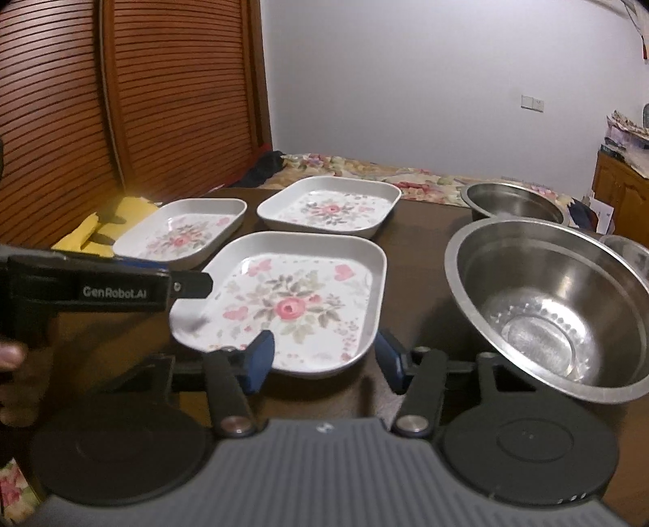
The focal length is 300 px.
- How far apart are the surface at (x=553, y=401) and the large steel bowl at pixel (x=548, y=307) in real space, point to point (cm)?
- Around 20.8 cm
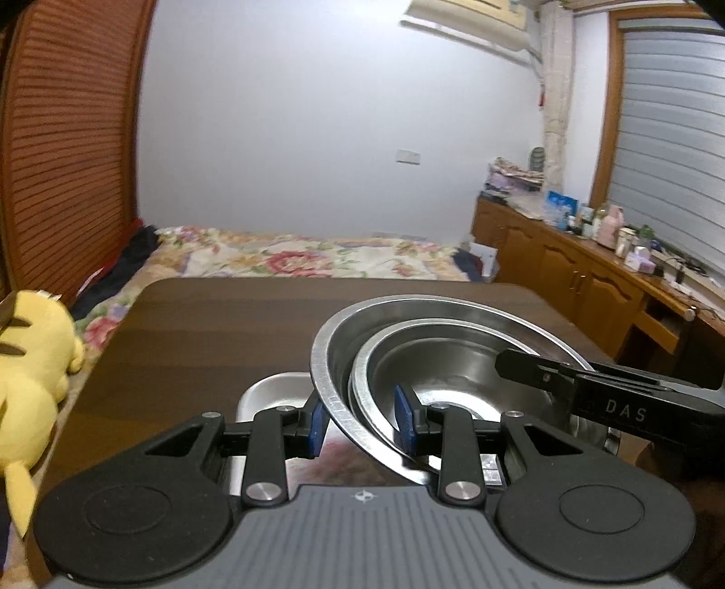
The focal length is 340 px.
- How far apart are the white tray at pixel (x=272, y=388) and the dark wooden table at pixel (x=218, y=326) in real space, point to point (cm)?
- Around 15.9 cm
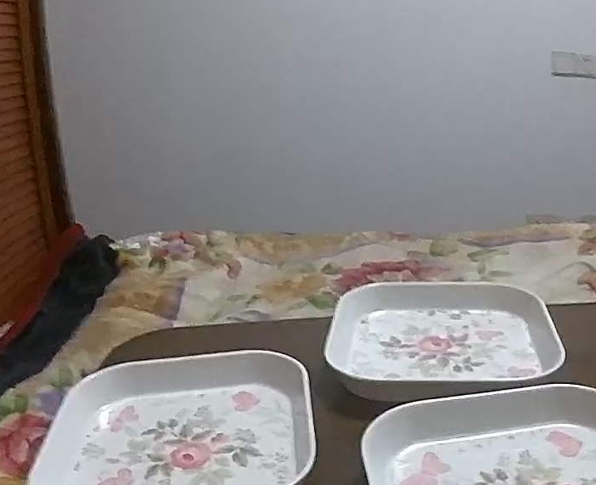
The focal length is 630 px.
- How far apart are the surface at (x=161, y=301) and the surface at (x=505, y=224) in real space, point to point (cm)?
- Around 146.8 cm
